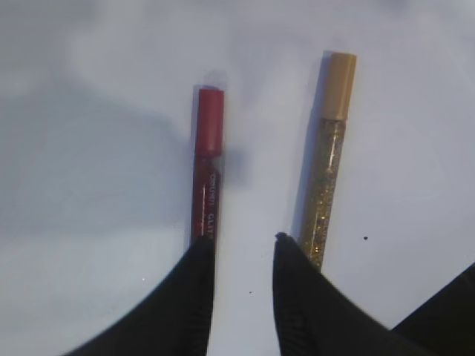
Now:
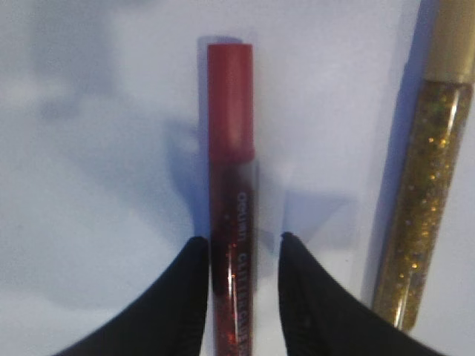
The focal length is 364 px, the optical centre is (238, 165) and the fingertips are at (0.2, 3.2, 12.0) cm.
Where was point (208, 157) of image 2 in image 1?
[195, 153]
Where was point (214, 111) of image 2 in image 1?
[200, 127]
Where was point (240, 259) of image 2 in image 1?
[210, 217]
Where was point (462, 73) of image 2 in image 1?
[338, 115]
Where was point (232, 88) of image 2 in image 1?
[212, 114]
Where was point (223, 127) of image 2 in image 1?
[204, 137]
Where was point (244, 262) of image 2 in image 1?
[212, 219]
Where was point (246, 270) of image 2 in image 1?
[213, 225]
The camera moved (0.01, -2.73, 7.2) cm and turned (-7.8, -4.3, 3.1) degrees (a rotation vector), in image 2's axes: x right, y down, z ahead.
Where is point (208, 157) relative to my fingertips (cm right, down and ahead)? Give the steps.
In image 1: (195, 153)
Lens distortion: small
Without the rotation = (195, 153) rotated by (7.8, 4.3, -3.1) degrees = (220, 105)
Shift in y = 105 − 157 = -52 px
Pixels from centre = 105 − 165 = -60 px
Depth = (focal length × move down − pixels from centre × move ahead) / shift = (364 × (-2.73) − (-60) × 7.2) / (-52) = (-993.72 − (-432)) / (-52) = -561.72 / (-52) = 10.8 cm
Right of the camera = (x − centre x) × depth / focal length = (208 − 238) × 10.8 / 364 = -0.9 cm
Down from the camera = (y − centre y) × depth / focal length = (157 − 165) × 10.8 / 364 = -0.2 cm
Offset = (right, down, depth) − fingertips = (-0.9, -0.2, 10.8) − (0.2, 3.2, 12.0) = (-1.1, -3.4, -1.2) cm
Is that point where the fingertips would close? no
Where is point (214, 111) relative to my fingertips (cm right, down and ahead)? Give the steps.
In image 1: (200, 127)
Lens distortion: small
Without the rotation = (200, 127) rotated by (7.8, 4.3, -3.1) degrees = (224, 78)
Shift in y = 78 − 111 = -33 px
Pixels from centre = 78 − 165 = -87 px
Depth = (focal length × move down − pixels from centre × move ahead) / shift = (364 × (-2.73) − (-87) × 7.2) / (-33) = (-993.72 − (-626.4)) / (-33) = -367.32 / (-33) = 11.1 cm
Right of the camera = (x − centre x) × depth / focal length = (214 − 238) × 11.1 / 364 = -0.7 cm
Down from the camera = (y − centre y) × depth / focal length = (111 − 165) × 11.1 / 364 = -1.6 cm
Offset = (right, down, depth) − fingertips = (-0.7, -1.6, 11.1) − (0.2, 3.2, 12.0) = (-0.9, -4.8, -0.9) cm
Is that point where the fingertips would close? no
